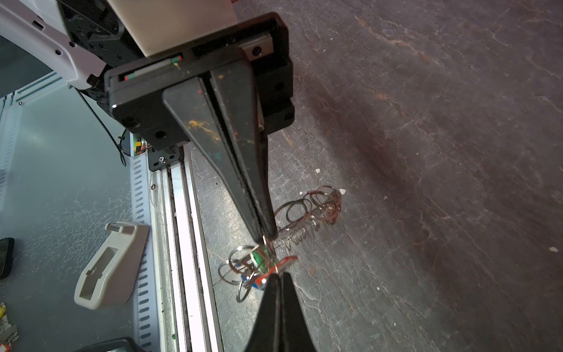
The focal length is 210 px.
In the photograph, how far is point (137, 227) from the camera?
13.53 inches

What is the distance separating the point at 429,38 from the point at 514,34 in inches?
4.63

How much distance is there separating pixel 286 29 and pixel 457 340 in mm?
347

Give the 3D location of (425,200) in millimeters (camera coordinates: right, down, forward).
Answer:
(199, 31, 294)

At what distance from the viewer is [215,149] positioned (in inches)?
3.82

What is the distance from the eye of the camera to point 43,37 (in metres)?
0.23

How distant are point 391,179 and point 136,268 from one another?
42.6 centimetres

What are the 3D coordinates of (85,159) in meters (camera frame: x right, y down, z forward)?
(-0.433, -0.035, 0.445)

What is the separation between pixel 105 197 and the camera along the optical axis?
1.326 ft

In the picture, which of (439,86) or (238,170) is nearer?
(238,170)

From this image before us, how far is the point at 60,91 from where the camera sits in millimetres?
537

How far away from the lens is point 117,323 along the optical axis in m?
0.33

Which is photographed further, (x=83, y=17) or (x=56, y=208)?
(x=56, y=208)

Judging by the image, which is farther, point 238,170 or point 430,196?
point 430,196

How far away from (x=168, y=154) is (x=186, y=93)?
34.0 cm

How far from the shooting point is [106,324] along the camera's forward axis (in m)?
0.33

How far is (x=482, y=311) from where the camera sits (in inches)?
9.85
